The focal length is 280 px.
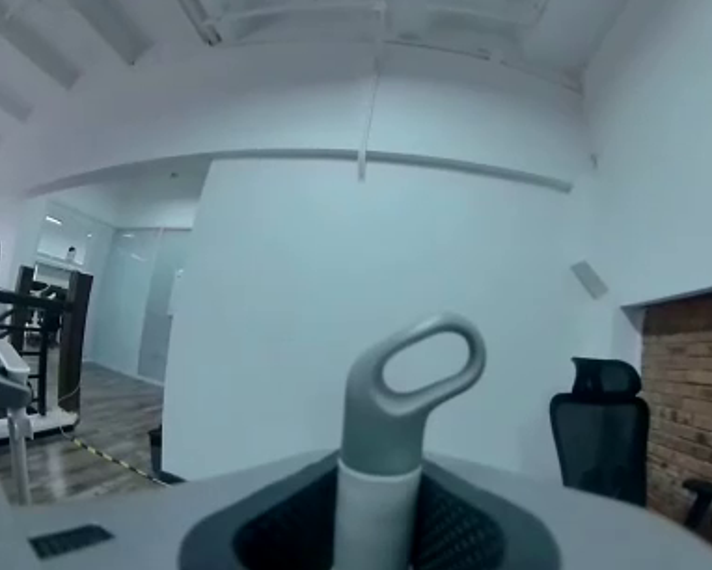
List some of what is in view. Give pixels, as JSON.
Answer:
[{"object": "broom handle", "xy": [386, 518]}]

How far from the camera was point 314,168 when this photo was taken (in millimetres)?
1605

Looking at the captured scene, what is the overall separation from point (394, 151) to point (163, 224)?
11.501 feet

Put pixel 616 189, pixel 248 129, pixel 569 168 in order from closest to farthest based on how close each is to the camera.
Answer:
1. pixel 616 189
2. pixel 569 168
3. pixel 248 129

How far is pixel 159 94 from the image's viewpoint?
194.1 centimetres

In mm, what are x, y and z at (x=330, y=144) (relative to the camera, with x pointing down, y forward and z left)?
(-820, 1569, 153)

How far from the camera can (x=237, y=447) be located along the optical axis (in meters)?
1.324

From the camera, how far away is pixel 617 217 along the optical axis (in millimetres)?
1137

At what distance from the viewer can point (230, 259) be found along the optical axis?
1.554m

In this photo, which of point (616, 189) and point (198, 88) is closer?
point (616, 189)

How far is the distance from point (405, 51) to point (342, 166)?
104.2 cm

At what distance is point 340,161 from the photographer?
1.593m

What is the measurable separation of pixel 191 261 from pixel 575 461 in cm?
209.1

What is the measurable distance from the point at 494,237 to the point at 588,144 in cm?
98.9

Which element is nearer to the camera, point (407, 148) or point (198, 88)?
point (407, 148)

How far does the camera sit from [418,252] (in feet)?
4.657

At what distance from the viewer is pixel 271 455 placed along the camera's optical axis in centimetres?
129.4

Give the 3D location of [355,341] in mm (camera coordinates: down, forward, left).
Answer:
(280, 1366, 6)
